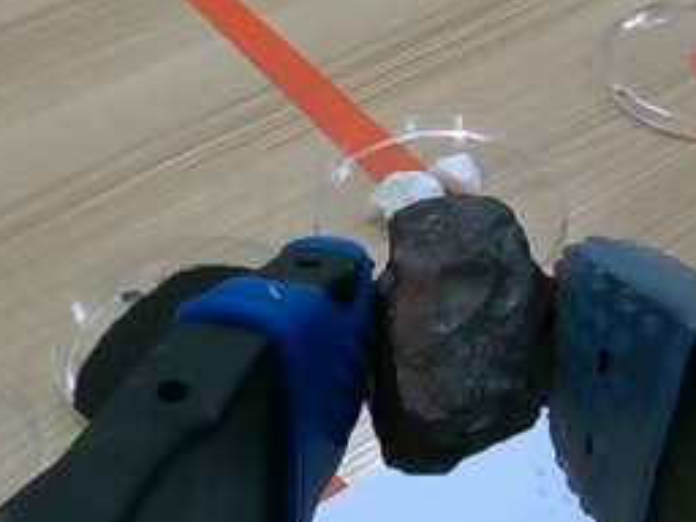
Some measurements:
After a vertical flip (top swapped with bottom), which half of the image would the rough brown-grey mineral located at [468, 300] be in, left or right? Right
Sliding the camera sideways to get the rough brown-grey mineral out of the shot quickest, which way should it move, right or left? Left
